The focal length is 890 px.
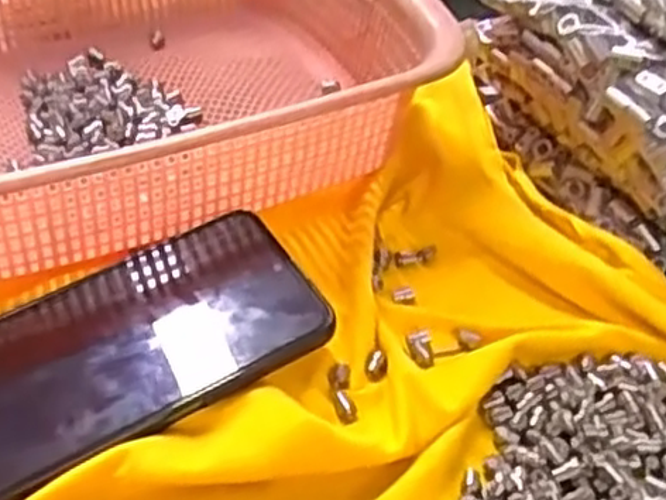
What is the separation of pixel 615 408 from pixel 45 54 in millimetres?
361

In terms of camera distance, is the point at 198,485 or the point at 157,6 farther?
the point at 157,6

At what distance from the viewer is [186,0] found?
0.544m

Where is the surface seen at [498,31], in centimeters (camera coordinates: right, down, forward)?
(8.3, -10.9, 45.7)

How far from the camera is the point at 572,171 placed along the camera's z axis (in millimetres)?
448

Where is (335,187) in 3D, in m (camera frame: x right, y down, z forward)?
(0.001, -0.031, 0.450)

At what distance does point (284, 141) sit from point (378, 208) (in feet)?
0.219

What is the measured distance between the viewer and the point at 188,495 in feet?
1.030

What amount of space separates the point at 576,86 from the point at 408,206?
0.309 ft

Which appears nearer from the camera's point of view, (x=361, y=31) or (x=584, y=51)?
(x=584, y=51)

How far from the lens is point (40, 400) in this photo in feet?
1.071

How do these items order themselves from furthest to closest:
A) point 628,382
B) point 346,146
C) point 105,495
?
point 346,146
point 628,382
point 105,495

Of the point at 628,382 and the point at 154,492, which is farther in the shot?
the point at 628,382

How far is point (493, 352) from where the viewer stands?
370 mm

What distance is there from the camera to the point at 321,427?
323 millimetres

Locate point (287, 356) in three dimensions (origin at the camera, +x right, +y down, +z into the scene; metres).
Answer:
(-0.018, 0.042, 0.349)

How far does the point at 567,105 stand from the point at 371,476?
203mm

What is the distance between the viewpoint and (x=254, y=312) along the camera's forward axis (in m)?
0.356

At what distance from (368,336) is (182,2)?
0.886ft

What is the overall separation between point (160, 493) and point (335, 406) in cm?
7.8

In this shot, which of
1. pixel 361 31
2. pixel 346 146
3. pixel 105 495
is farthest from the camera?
pixel 361 31

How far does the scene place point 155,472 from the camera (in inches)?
12.22

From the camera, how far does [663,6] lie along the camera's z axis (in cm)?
37.4
